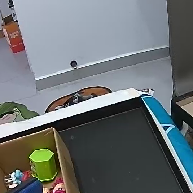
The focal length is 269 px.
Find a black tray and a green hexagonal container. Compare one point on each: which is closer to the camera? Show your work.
Black tray: pixel (127, 162), depth ≈ 56.8 cm
Green hexagonal container: pixel (44, 164), depth ≈ 51.3 cm
Compare the depths: 51.3 < 56.8
Closer to the camera: green hexagonal container
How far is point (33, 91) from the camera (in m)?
1.689
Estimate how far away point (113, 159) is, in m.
0.580
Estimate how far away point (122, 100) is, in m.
0.729
